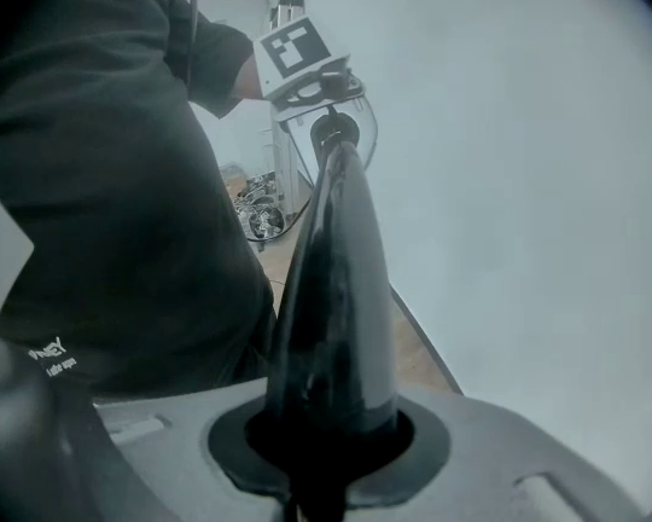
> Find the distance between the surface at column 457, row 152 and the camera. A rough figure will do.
The depth of the surface at column 457, row 152 is 440 millimeters.
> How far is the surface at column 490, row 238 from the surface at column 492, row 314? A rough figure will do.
Going straight from the surface at column 490, row 238 to the surface at column 492, row 314 covers 267 millimeters.
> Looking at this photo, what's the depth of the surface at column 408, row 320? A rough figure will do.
The z-distance from the camera to the surface at column 408, row 320 is 924 millimeters.
